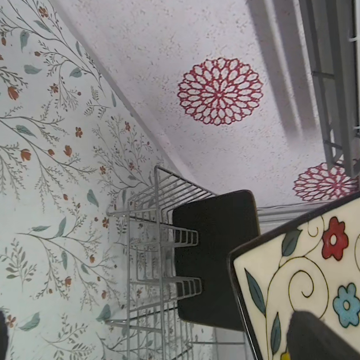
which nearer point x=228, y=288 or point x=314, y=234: point x=314, y=234
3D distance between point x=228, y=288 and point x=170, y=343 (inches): 7
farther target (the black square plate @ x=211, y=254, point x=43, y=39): black square plate @ x=211, y=254
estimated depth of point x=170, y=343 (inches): 24
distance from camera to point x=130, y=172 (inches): 22
